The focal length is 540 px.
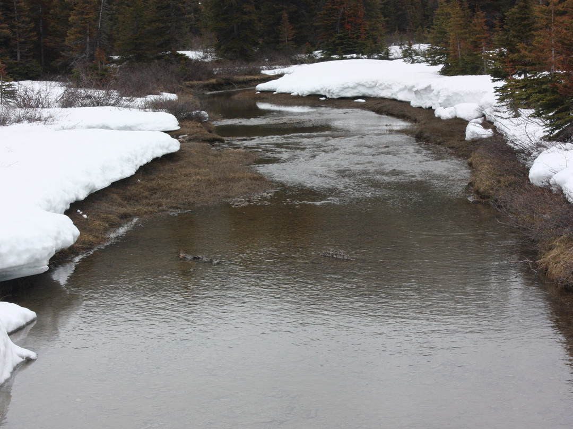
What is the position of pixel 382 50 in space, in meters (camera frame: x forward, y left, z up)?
(49.19, -8.72, 14.95)

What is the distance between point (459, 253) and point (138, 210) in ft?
22.2

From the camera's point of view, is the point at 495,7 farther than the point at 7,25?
Yes

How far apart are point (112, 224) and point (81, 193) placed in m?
0.85

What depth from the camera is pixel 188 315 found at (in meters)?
7.30

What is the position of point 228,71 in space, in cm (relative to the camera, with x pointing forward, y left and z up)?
(4550, 485, 1204)

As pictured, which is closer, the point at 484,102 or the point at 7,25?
the point at 484,102

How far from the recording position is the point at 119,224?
1107 cm

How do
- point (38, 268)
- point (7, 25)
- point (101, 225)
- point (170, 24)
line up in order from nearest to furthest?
point (38, 268) < point (101, 225) < point (7, 25) < point (170, 24)

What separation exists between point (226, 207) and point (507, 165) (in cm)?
653

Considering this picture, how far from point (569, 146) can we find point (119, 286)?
29.5 ft

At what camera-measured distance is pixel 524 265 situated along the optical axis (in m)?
8.63

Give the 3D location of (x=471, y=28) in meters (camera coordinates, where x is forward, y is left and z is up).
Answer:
(29.22, -10.00, 10.06)

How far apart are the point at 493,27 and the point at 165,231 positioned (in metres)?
39.2

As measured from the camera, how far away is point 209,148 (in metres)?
17.8

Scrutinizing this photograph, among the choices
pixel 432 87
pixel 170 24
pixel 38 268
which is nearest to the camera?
pixel 38 268

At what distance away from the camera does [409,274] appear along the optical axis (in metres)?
8.38

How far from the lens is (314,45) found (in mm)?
57688

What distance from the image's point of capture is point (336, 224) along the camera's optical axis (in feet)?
35.7

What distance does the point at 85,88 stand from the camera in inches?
904

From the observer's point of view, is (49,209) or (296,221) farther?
(296,221)

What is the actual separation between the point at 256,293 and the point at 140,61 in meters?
35.0

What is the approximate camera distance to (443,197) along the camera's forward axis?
1251 cm
